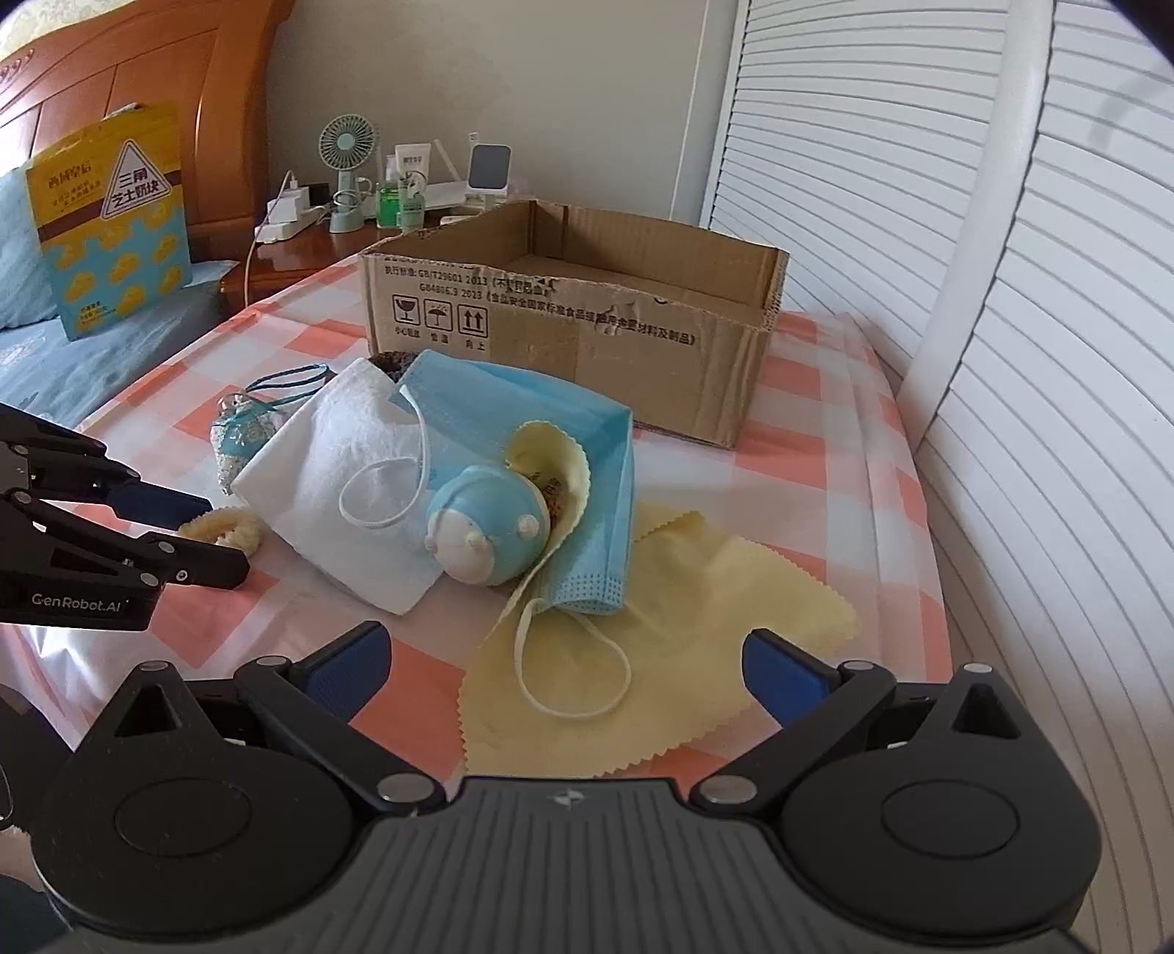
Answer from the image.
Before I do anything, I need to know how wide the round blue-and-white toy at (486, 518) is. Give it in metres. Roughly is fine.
Around 0.05 metres
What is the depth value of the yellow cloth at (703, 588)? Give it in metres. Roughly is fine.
Around 0.22 metres
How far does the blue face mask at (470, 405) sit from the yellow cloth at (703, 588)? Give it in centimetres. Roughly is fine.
Around 12 centimetres
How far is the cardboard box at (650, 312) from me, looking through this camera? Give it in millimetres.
Around 264 millimetres
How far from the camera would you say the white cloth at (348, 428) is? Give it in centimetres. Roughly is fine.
Around 23 centimetres
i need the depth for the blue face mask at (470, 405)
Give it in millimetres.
Around 205 millimetres
